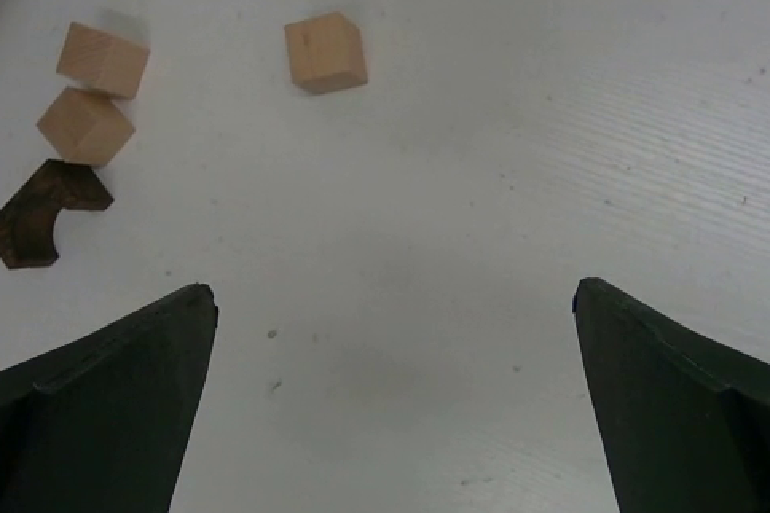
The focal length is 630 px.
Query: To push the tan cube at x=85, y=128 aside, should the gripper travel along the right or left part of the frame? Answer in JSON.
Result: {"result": "left"}
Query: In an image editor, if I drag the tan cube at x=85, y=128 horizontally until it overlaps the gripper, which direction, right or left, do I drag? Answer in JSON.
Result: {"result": "right"}
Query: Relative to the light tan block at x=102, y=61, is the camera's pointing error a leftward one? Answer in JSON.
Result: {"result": "no"}
